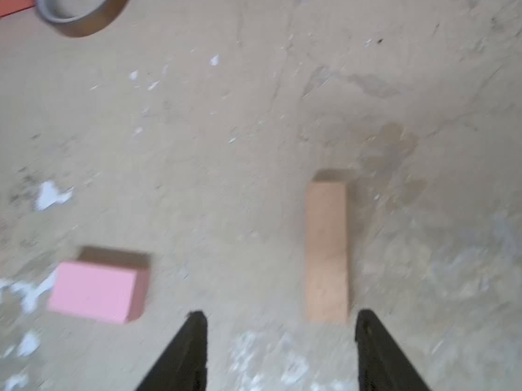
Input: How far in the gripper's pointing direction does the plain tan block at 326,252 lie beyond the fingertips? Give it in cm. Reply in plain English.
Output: Still 7.8 centimetres.
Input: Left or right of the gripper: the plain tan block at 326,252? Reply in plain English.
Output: Easy: right.
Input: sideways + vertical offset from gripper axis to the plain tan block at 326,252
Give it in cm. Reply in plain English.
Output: It's 3.0 centimetres right and 4.6 centimetres down in the gripper's frame.
